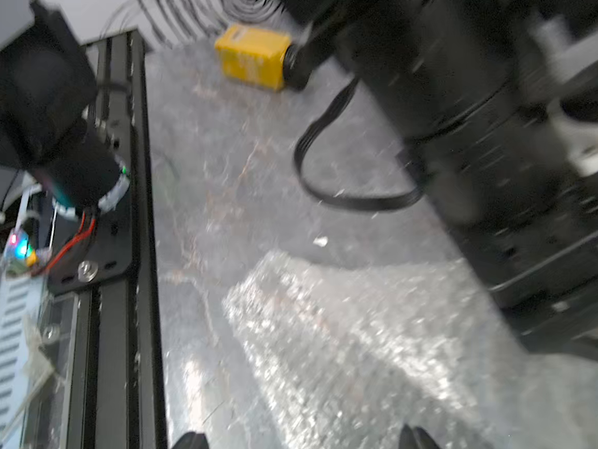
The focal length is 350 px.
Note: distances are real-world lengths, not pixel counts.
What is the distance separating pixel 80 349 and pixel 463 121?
0.922 ft

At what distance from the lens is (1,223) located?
1.089 feet

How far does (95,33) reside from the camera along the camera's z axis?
0.529 meters

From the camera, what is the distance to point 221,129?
38.2 centimetres

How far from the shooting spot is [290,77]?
38.6 cm

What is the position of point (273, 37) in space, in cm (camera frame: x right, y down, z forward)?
(-2.8, -18.8, 39.0)

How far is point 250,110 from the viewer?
39.4 centimetres

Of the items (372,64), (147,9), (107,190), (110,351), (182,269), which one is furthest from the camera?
(147,9)

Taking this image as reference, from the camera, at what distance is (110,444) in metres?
0.215

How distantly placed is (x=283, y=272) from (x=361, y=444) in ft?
0.404

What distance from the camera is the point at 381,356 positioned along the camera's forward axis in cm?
22.5

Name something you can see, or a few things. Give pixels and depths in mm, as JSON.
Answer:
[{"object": "yellow box", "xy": [253, 57], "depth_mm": 384}, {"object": "flat sheet", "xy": [353, 346], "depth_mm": 231}]

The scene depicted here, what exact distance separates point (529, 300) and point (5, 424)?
32.1cm

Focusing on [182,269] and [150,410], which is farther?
[182,269]

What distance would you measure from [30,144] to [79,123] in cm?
3.9

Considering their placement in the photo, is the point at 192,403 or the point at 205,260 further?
the point at 205,260

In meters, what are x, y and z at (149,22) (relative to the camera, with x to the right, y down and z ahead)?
(-0.221, -0.275, 0.534)

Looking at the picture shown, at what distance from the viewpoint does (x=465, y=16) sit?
0.116 m
